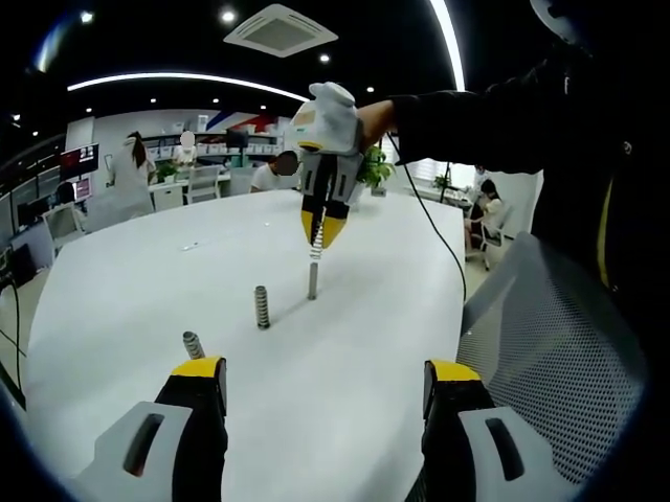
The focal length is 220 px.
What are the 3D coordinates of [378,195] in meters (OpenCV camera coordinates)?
(0.350, -0.470, 1.534)

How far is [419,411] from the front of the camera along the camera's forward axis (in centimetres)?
16.5

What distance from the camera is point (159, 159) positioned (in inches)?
142.74

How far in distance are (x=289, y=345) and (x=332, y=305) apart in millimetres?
101

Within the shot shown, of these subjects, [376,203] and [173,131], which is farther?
[173,131]

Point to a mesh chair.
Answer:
(565, 346)

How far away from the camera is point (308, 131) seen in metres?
0.193

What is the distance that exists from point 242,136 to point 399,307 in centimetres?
444.6

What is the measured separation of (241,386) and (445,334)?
268mm

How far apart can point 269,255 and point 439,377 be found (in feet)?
1.412

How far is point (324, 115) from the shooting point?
186 mm

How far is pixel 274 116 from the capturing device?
5.509 meters

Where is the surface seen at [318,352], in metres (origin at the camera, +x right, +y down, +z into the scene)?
(-0.013, 0.106, 0.237)

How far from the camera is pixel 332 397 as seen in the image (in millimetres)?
182

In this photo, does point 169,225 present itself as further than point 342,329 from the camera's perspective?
Yes

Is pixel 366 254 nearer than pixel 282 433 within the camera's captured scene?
No

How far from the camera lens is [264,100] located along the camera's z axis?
188.93 inches

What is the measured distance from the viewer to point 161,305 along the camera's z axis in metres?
0.265
